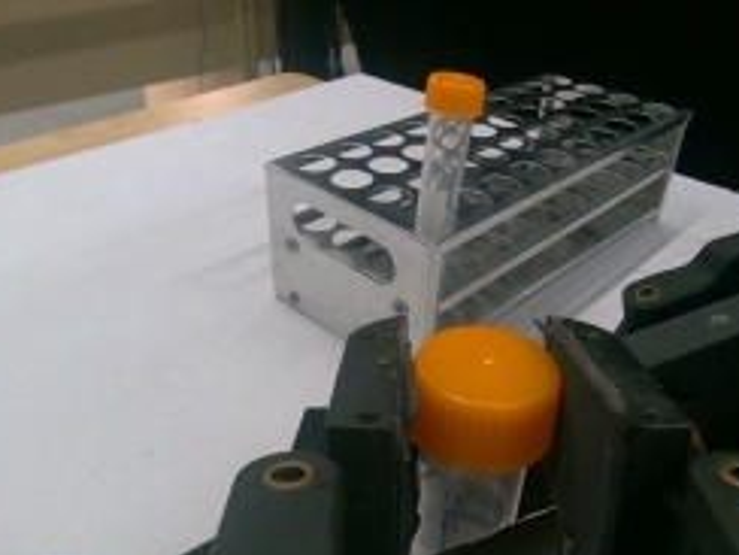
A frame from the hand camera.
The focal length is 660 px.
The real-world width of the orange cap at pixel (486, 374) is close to 2.0cm.
